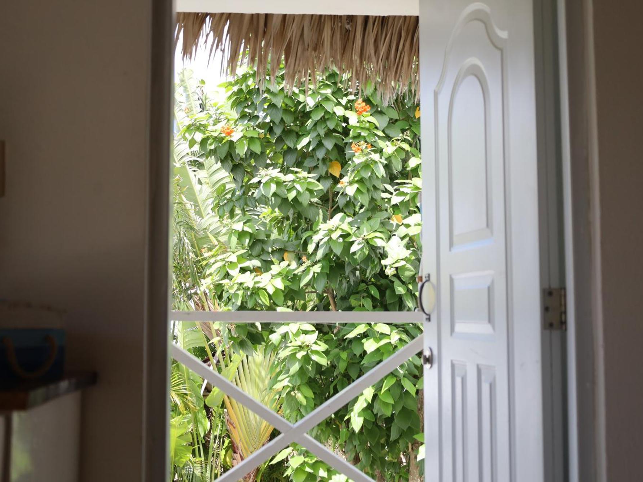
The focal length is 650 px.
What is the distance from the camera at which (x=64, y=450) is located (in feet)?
3.70

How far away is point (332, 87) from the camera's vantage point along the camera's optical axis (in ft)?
16.7

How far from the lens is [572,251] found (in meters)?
1.39

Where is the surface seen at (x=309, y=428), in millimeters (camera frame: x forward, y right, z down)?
(2840, -50, 819)

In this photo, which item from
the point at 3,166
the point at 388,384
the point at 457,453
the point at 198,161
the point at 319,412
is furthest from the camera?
the point at 198,161

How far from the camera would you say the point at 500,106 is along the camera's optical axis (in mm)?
1677

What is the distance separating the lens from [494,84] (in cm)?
173

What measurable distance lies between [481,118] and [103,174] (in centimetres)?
104

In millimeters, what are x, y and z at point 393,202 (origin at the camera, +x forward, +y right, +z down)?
(4657, 515, -277)

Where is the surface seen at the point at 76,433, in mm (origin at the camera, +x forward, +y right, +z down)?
(1178, -443, 348)

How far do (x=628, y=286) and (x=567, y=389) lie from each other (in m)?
0.26

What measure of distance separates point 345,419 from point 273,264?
127 centimetres

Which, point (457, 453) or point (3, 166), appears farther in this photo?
point (457, 453)

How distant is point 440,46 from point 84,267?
4.62 ft

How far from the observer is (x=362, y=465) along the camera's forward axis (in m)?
4.54

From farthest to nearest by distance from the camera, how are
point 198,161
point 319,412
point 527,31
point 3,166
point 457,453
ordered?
point 198,161 > point 319,412 > point 457,453 > point 527,31 > point 3,166

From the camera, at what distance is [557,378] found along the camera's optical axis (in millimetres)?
1424

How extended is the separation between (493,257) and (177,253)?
162 inches

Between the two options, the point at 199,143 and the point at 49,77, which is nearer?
the point at 49,77

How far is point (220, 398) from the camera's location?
186 inches

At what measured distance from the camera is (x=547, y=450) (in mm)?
1411

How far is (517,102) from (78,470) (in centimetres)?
125

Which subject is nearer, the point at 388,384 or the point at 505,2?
the point at 505,2
